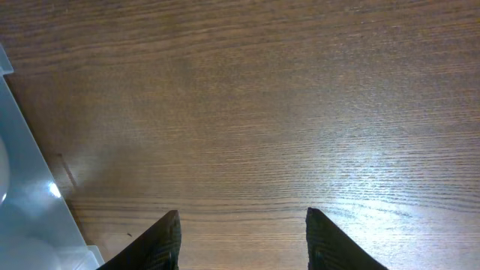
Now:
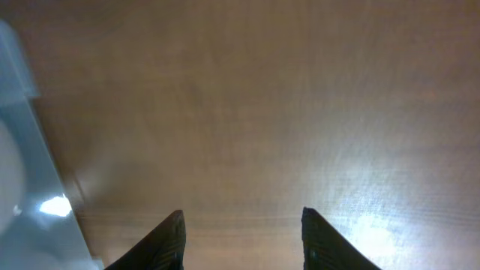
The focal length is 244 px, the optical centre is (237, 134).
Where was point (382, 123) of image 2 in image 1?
[395, 99]
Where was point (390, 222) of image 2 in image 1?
[399, 206]
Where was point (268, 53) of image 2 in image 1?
[267, 20]
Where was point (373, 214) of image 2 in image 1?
[381, 197]
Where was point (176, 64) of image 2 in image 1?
[163, 34]
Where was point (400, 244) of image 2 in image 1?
[409, 229]
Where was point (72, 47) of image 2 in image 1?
[45, 17]
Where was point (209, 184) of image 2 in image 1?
[205, 168]
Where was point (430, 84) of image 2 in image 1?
[454, 52]
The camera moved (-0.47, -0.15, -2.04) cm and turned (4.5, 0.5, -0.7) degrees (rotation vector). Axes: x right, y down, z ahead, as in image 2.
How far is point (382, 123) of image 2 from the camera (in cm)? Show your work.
Same point in image 1: (395, 99)
Lens distortion: small
With the camera's turn undone = (395, 99) rotated by (-4.5, -0.5, 0.7) degrees = (391, 120)
Shift in x = 391 - 382 = 9 px, too small to triangulate
Depth by eye ≈ 21.4 cm
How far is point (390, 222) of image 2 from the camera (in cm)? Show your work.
Same point in image 1: (399, 206)
Lens distortion: small
With the camera's turn undone = (399, 206) rotated by (-4.5, -0.5, 0.7) degrees = (399, 229)
Shift in x = 399 - 390 = 9 px, too small to triangulate
Depth by eye ≈ 24.1 cm
